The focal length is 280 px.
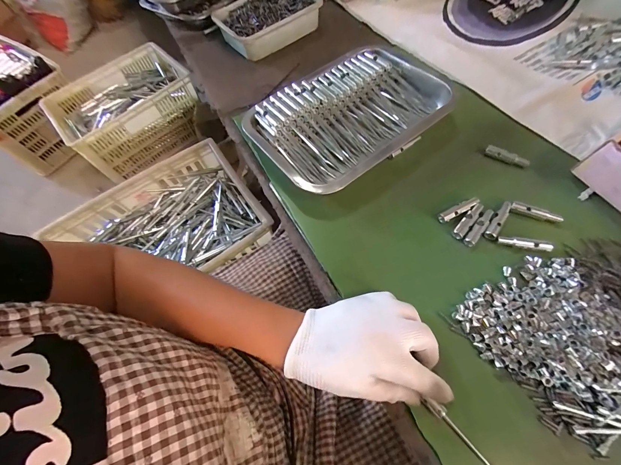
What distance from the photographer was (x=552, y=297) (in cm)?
27.7

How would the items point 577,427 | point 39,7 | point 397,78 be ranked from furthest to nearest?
1. point 39,7
2. point 397,78
3. point 577,427

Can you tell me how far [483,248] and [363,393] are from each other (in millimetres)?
201

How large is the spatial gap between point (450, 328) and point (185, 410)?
240 millimetres

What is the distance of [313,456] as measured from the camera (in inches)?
13.84

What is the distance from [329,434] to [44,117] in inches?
51.14

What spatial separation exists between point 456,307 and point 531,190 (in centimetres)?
18.0

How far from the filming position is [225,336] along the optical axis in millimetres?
275

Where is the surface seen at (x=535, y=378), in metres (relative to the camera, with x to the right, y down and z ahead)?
(0.199, 0.129, 0.251)

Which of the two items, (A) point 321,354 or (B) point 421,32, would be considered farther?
(B) point 421,32

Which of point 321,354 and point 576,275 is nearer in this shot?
point 321,354

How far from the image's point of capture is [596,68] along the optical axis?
1.325ft

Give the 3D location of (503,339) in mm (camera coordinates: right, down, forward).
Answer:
(181, 101, 267)

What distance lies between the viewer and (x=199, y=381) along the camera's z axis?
0.713 ft

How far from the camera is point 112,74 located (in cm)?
102.7

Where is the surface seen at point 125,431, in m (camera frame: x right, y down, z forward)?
(-0.102, 0.110, 0.157)

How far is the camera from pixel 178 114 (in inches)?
41.46

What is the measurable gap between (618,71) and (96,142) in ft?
4.122

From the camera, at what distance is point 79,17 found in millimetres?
1328

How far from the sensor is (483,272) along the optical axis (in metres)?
0.303

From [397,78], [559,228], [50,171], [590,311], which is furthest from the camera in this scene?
[50,171]

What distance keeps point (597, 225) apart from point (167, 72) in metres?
1.318
